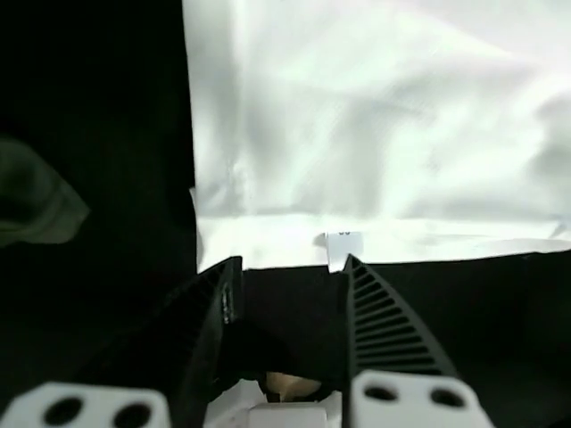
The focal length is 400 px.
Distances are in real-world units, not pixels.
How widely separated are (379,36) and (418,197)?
0.066m

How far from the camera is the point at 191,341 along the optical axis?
0.297ft

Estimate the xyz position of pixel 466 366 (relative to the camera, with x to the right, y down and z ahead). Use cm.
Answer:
(9.4, 7.8, 20.2)

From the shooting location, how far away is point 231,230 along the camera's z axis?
16.8 cm

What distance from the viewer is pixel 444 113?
15.9cm

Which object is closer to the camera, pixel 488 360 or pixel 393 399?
pixel 393 399

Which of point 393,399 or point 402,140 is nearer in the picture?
point 393,399

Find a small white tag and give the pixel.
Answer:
(343,243)

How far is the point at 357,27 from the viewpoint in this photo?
0.144 m

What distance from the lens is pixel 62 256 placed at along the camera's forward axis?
18.0 cm

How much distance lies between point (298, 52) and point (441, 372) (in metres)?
0.115

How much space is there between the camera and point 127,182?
0.166 m

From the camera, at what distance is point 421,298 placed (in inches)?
7.38

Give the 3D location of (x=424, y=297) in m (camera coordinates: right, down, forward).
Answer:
(0.068, 0.041, 0.187)

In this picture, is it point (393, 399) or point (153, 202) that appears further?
point (153, 202)

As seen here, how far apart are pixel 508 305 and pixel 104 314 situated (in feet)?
0.622

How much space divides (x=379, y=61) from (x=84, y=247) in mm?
144

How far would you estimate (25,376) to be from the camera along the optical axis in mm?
209
